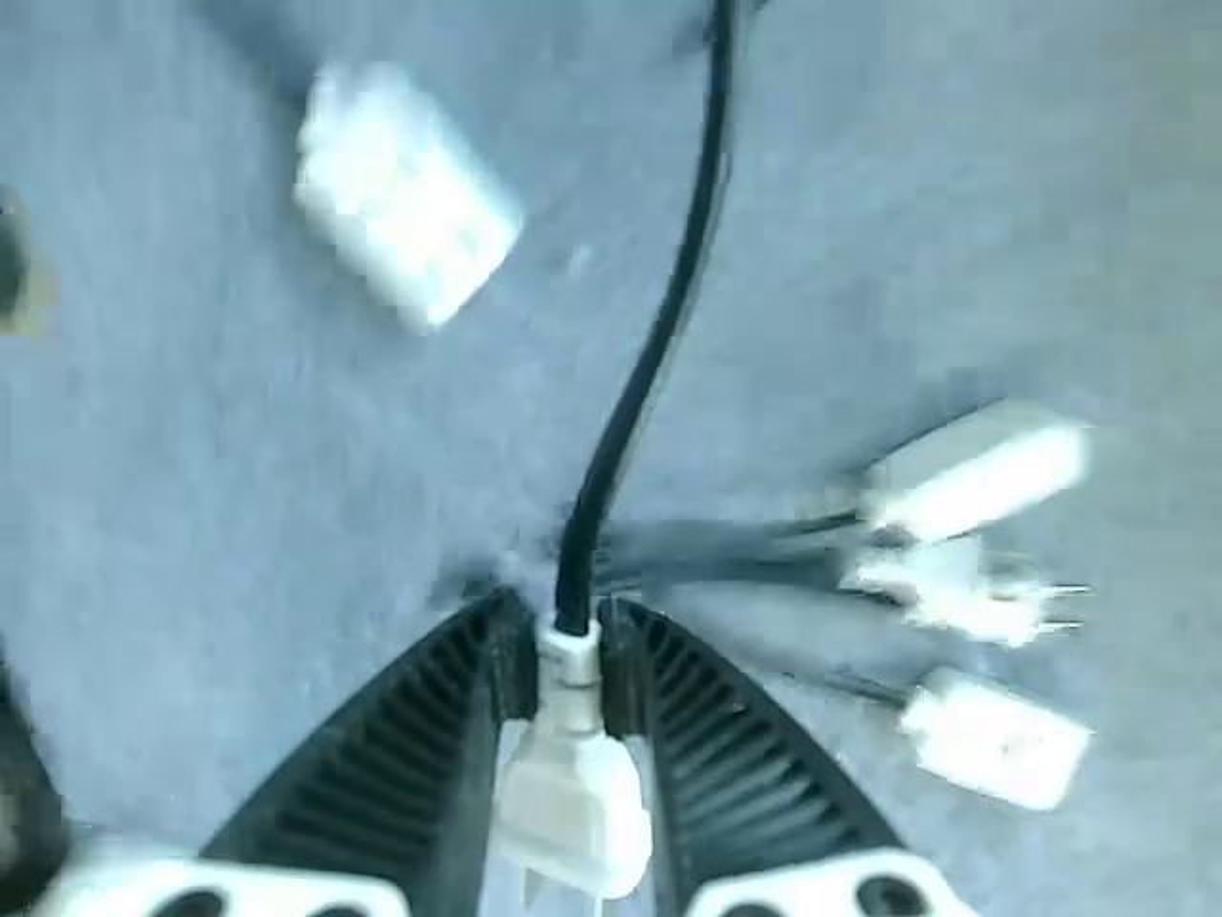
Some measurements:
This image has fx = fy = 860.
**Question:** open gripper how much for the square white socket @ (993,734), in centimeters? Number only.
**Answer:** 3.3

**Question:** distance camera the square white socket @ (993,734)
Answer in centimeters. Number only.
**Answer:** 26.6

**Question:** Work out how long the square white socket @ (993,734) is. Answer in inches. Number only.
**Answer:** 2.2

